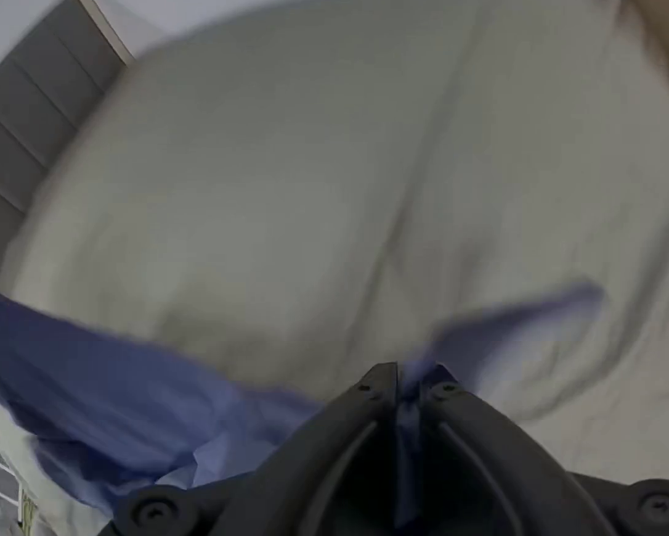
**Question:** The spot at (578, 269) is how far from the camera?
**Answer:** Roughly 10.5 inches

**Question:** Please determine whether the spot at (424, 221) is closer to the camera than the spot at (545, 15).
**Answer:** Yes

**Question:** I want to know how far the spot at (467, 65) is from the camera.
**Answer:** Roughly 16.3 inches

**Question:** what is distance of the spot at (557, 195) to the camera
**Answer:** Roughly 11.8 inches

**Question:** how far the spot at (467, 65) from the spot at (589, 66)
**Answer:** Roughly 7.2 inches

